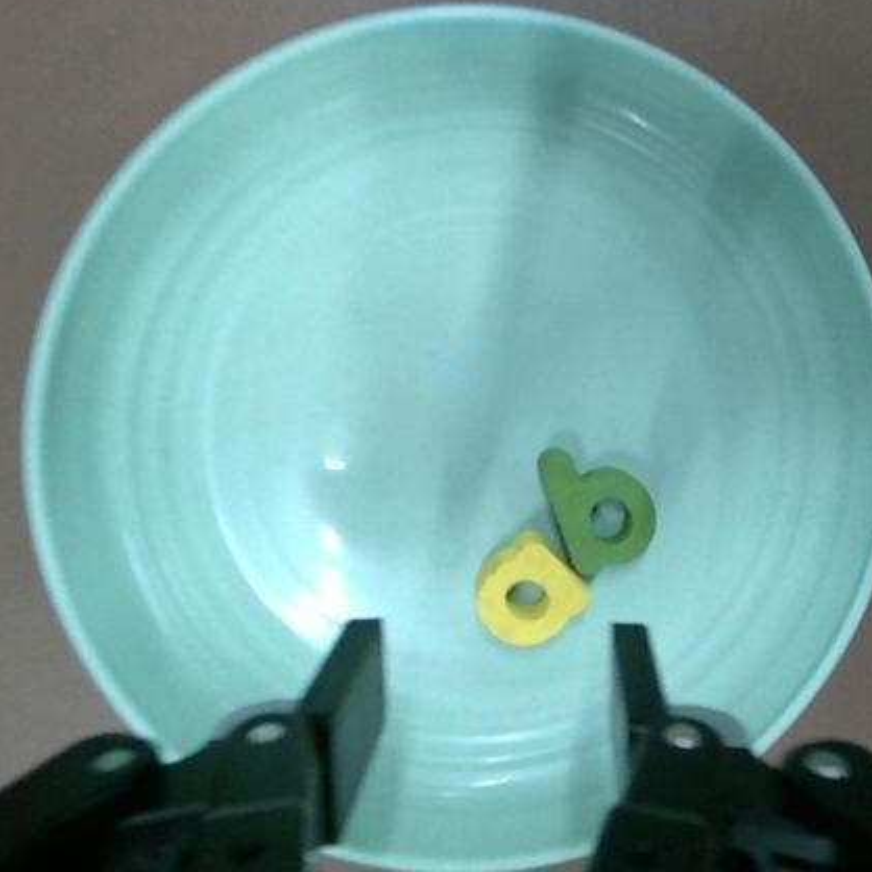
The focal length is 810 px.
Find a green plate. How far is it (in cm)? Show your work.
Pixel: (195, 288)
Opposite edges: (95, 208), (836, 660)
Apparent size = √((836 − 95)² + (660 − 208)²) = 868 px
Physical size ≈ 19.7 cm
Distance from the camera = focal length × physical size / apparent size = 810 × 19.7 / 868 = 18.4 cm
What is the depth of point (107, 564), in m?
0.18
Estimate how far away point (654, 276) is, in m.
0.21
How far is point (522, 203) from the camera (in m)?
0.20
